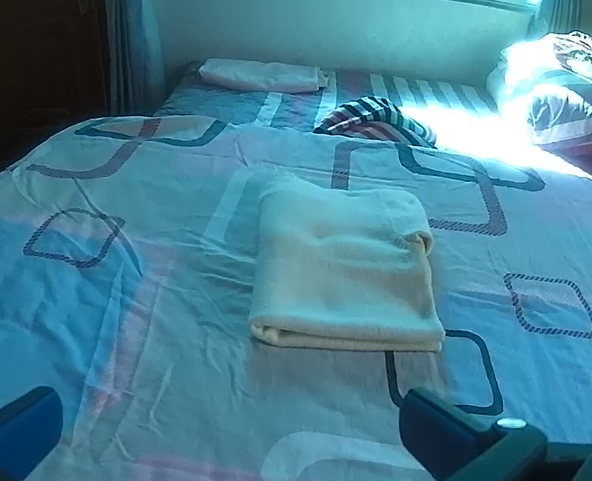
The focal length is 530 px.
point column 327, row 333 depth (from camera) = 466 millimeters
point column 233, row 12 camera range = 2177 millimeters
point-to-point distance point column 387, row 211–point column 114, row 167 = 402 millimeters
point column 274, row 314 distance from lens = 461 millimeters
